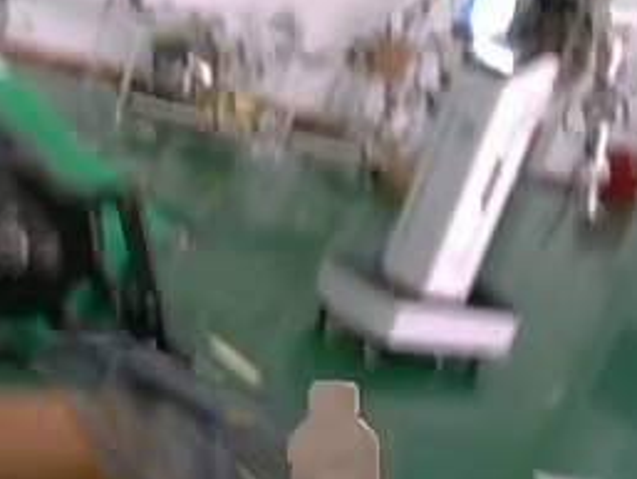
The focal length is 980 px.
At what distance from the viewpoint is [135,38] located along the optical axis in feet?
19.497

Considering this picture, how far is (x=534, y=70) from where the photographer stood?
3.303 meters

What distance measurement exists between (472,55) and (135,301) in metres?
3.035

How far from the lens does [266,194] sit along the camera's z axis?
5353 millimetres

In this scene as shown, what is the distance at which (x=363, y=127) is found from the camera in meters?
6.434

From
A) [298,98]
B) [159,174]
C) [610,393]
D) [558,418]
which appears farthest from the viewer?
[298,98]

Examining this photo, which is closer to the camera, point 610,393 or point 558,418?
point 558,418

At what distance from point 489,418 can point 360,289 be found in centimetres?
63.2

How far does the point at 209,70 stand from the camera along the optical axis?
5974 mm

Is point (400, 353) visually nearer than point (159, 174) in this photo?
Yes

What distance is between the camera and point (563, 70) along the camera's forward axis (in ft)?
11.178

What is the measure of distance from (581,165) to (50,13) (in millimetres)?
3522

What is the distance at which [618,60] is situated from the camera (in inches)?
130.77

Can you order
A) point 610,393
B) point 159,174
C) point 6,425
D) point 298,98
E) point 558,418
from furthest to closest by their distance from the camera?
1. point 298,98
2. point 159,174
3. point 610,393
4. point 558,418
5. point 6,425

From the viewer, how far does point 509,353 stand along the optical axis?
414.2 cm

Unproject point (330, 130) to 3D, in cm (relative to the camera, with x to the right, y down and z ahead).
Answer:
(7.6, -73.2, 656.9)

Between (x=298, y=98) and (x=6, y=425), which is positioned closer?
(x=6, y=425)

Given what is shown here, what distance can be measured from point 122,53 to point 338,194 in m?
1.592

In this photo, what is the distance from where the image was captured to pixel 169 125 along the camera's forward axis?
5925 millimetres

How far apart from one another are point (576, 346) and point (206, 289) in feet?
6.233

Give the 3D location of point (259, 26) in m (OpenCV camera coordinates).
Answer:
(-0.391, -1.376, 6.297)

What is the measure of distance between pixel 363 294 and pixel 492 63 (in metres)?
0.900

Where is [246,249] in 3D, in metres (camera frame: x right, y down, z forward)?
(-0.320, 0.044, 4.275)
